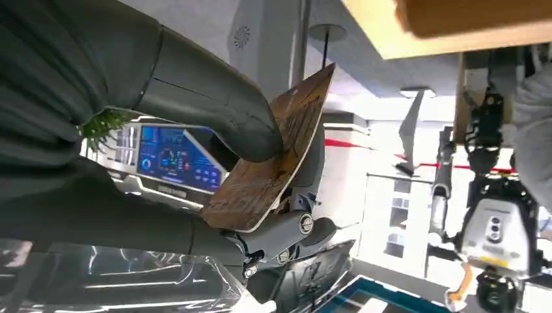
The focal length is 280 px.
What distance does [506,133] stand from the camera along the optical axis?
1535mm

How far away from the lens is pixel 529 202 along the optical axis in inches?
56.89

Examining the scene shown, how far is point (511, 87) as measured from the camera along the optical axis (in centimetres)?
79.3

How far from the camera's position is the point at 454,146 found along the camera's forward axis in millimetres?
1689

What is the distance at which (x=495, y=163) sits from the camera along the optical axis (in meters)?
1.469

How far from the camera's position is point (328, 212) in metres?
5.320

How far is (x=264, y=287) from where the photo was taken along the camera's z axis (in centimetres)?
263.4
